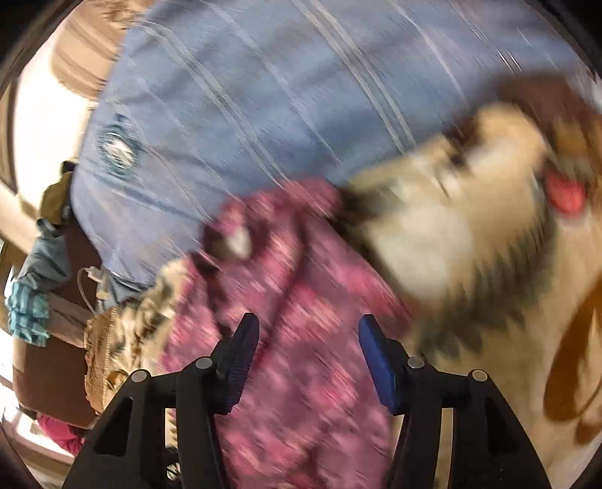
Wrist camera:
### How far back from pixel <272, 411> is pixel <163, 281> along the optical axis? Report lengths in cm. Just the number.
28.8

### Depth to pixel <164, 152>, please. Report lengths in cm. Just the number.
28.5

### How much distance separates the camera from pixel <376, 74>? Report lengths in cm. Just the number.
15.8

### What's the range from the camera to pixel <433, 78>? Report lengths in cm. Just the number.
13.8

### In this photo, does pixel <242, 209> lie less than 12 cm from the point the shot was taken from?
No

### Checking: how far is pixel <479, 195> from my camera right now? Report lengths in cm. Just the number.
15.6

